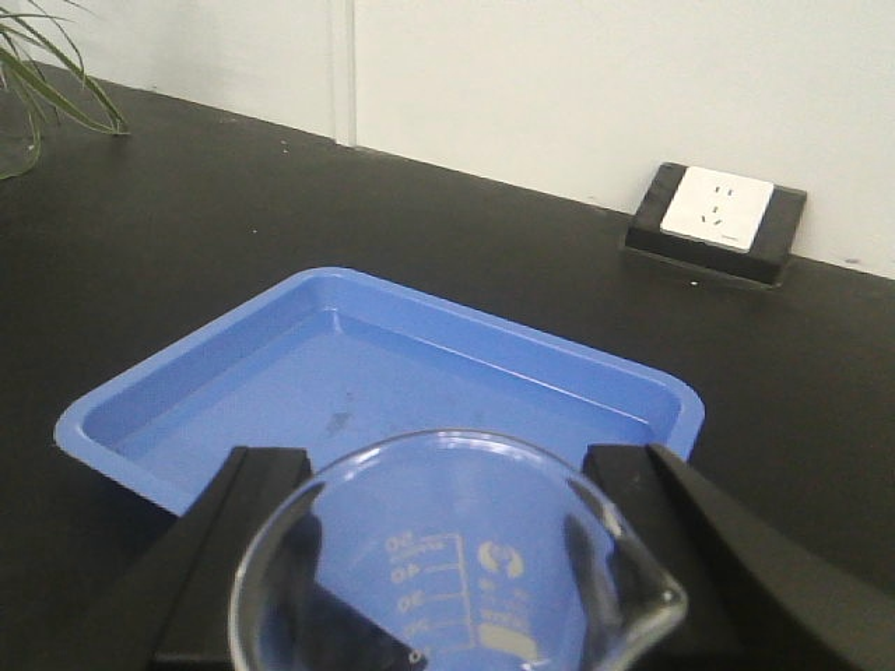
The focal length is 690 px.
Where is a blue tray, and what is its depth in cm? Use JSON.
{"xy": [337, 362], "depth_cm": 50.9}
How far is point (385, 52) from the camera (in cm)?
87.3
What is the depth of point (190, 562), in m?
0.086
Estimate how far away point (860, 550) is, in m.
0.392
